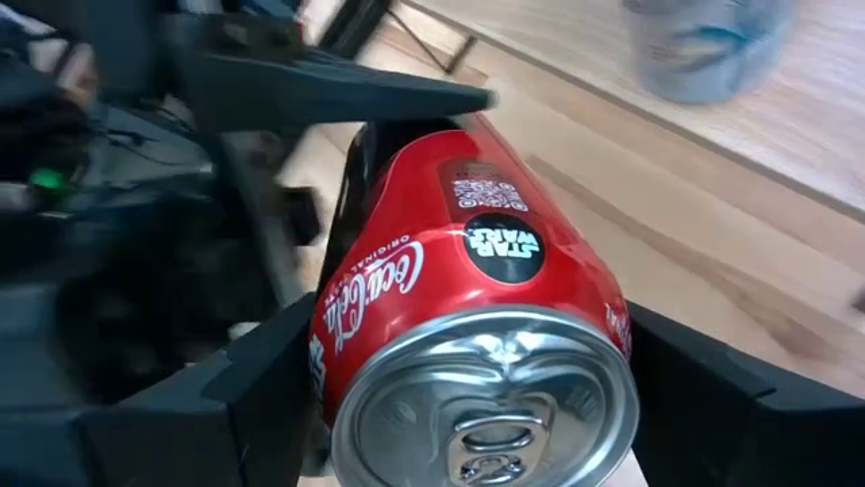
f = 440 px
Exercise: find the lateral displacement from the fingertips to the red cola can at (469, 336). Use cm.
left by 0.5 centimetres
